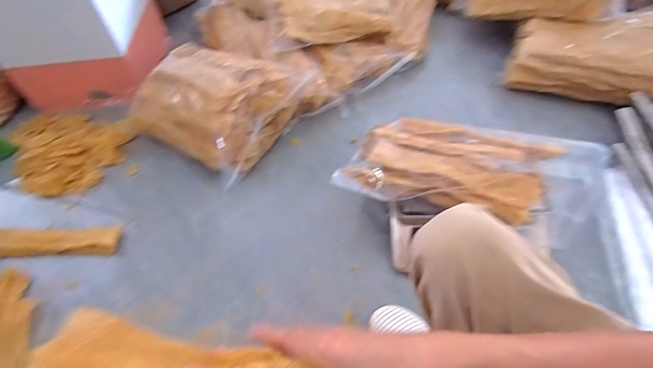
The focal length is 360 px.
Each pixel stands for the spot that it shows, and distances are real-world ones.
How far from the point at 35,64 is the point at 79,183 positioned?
41.1 centimetres

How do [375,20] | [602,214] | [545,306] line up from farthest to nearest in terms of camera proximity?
[375,20], [602,214], [545,306]

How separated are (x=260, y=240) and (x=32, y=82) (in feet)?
2.95

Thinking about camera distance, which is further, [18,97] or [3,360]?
[18,97]

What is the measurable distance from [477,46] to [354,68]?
0.50 m

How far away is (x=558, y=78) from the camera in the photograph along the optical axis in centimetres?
104.5

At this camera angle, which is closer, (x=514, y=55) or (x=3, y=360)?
(x=3, y=360)

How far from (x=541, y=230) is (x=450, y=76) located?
2.475 feet

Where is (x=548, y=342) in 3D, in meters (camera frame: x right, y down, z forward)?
(0.166, 0.119, 0.278)

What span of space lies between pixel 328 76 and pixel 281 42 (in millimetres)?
172

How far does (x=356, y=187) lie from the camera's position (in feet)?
2.46

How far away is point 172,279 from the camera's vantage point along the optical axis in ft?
2.56

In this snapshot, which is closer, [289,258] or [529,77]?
[289,258]

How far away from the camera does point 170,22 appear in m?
1.48

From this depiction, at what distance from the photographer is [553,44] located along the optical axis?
3.462 feet

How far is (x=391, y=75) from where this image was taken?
117.4 centimetres

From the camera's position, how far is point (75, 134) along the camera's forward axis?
3.359 feet

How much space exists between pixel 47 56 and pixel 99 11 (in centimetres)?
23.3

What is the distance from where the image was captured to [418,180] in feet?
2.54

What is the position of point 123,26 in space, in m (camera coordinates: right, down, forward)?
(-0.609, -0.473, 1.061)

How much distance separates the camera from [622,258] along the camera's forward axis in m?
0.81

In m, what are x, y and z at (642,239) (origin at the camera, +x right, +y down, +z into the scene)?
(0.687, 0.120, 0.819)

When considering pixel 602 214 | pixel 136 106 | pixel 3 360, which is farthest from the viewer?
pixel 136 106
